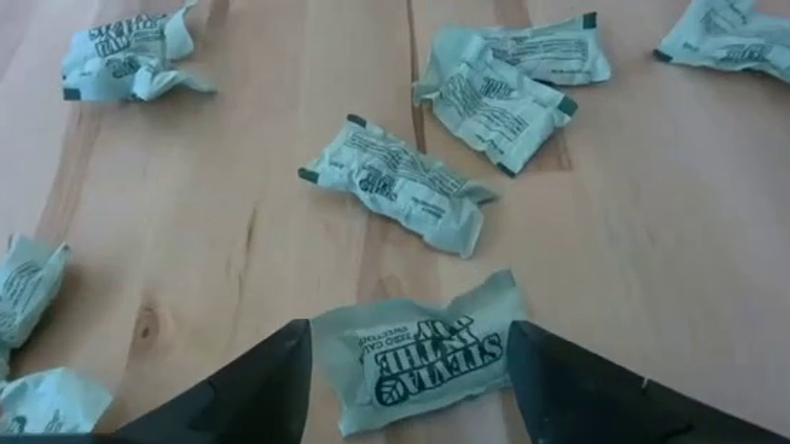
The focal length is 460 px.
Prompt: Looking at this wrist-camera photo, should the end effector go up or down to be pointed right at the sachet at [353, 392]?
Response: down

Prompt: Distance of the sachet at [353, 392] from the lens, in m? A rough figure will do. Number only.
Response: 0.11

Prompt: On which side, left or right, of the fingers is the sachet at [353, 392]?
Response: left

